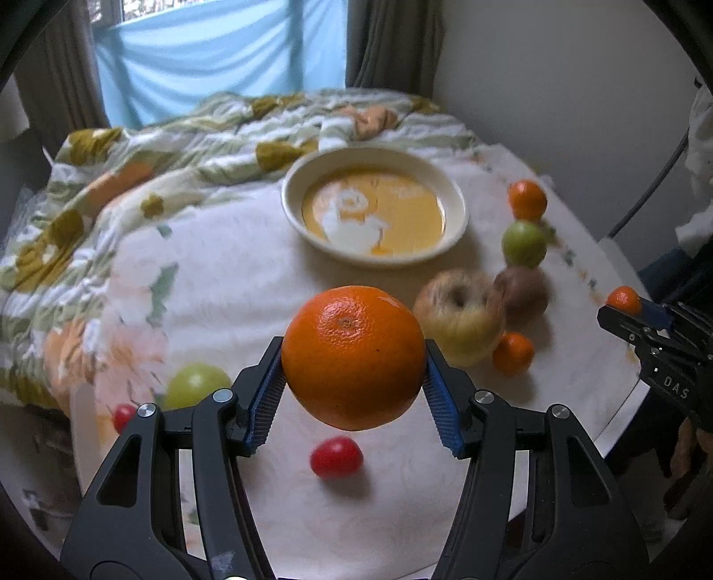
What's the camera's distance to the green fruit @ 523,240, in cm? Somewhere near 24.5 cm.
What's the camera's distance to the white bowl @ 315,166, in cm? Somewhere near 31.6 cm.
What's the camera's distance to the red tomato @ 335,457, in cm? Somewhere near 14.3 cm.
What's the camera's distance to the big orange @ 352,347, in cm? Somewhere near 8.3 cm.
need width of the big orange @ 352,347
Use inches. Maybe 2.0 in.
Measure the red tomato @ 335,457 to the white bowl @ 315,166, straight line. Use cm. Estimated: 30.2 cm.
